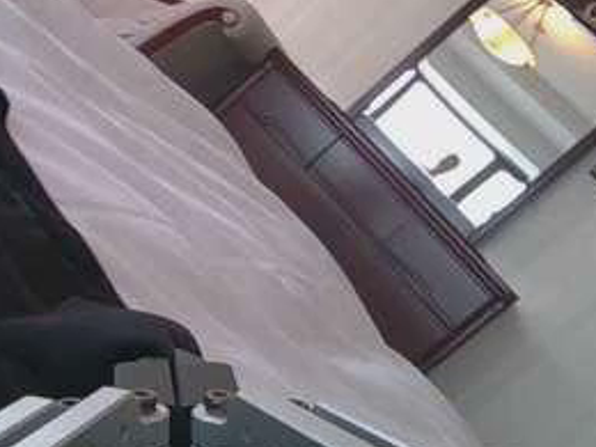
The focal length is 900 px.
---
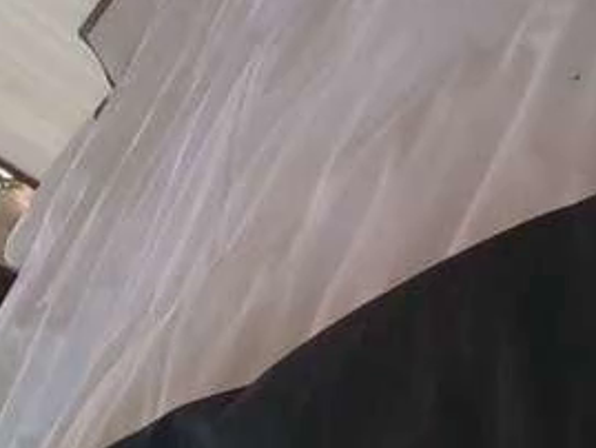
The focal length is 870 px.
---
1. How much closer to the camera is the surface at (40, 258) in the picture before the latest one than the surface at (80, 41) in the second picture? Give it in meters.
3.76 m
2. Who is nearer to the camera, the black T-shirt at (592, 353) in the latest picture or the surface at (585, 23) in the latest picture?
The black T-shirt at (592, 353) in the latest picture
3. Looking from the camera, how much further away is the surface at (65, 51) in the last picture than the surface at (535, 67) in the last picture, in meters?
Around 3.86 m
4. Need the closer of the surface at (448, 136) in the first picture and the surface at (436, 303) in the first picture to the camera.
The surface at (436, 303) in the first picture
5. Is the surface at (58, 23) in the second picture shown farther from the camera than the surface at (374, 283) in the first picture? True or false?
True
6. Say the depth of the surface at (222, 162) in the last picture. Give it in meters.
Around 0.55 m
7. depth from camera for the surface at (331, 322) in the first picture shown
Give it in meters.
Around 0.99 m
